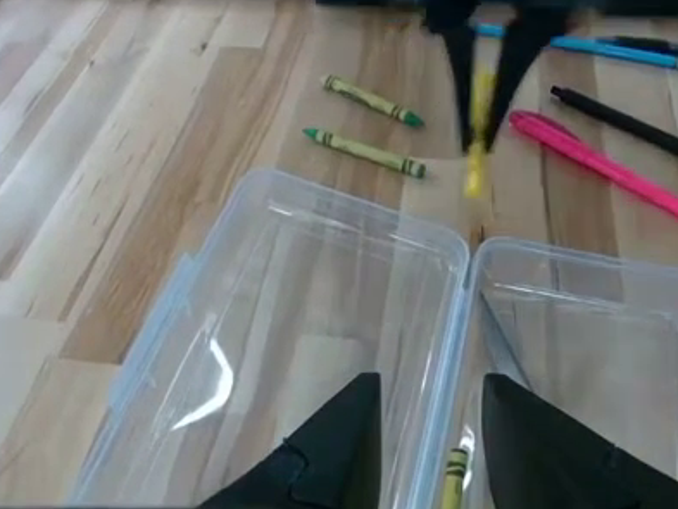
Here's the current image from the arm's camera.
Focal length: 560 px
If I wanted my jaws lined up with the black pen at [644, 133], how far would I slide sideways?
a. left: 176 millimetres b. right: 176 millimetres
b
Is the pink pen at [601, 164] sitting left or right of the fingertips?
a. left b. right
b
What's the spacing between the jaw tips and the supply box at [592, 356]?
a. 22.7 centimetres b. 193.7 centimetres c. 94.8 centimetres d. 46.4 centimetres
a
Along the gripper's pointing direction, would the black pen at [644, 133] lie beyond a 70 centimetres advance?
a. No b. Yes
a
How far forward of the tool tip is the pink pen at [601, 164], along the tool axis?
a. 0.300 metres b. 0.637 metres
a
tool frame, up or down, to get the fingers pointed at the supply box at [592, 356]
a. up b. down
b
